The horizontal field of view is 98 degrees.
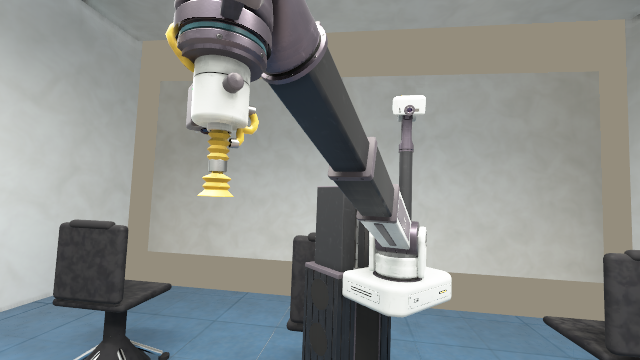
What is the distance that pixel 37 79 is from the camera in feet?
9.382

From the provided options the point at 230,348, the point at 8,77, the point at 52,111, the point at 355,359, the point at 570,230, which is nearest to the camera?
the point at 355,359

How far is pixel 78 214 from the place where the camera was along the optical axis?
3319 mm

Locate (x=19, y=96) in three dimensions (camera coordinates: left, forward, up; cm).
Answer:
(293.0, 271.3, 81.4)

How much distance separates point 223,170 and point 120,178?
4580mm

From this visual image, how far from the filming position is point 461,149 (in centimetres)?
483.8

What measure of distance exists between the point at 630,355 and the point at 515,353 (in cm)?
119.1

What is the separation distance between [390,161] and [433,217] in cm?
121.9

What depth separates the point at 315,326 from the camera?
3.432 ft

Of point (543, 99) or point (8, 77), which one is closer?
point (8, 77)

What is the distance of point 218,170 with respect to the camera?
0.200 meters

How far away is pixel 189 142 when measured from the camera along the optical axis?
5.546 meters

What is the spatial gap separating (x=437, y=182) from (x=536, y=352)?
295.0 cm

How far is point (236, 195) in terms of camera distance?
5.338 meters

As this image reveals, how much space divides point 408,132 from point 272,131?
4447mm

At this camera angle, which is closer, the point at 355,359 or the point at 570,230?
the point at 355,359

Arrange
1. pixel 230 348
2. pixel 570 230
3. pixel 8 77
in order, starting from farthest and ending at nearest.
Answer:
1. pixel 570 230
2. pixel 8 77
3. pixel 230 348

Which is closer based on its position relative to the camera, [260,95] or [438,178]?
[438,178]

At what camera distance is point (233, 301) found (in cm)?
308.4

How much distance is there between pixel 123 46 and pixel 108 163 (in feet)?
5.422

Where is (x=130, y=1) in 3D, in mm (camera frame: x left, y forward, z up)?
(2227, 3270, 2098)

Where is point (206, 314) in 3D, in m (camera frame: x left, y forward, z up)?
(1.113, 2.728, -1.318)

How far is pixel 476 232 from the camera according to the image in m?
4.714
